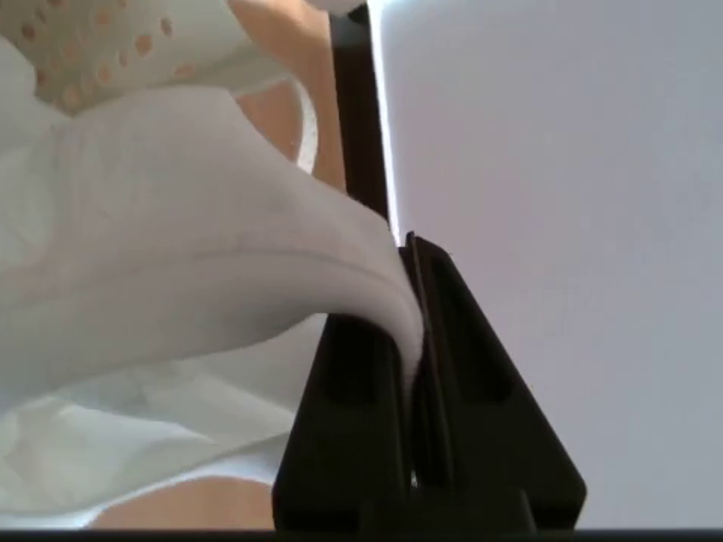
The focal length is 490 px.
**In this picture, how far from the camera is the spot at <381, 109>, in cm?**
About 86.9 cm from the camera.

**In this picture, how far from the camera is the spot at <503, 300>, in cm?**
About 73.0 cm from the camera.

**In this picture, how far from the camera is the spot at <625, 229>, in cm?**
About 60.9 cm from the camera.

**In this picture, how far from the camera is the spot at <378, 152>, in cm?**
About 88.2 cm from the camera.

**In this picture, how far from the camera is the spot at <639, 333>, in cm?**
About 60.4 cm from the camera.

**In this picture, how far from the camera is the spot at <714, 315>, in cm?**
About 54.9 cm from the camera.

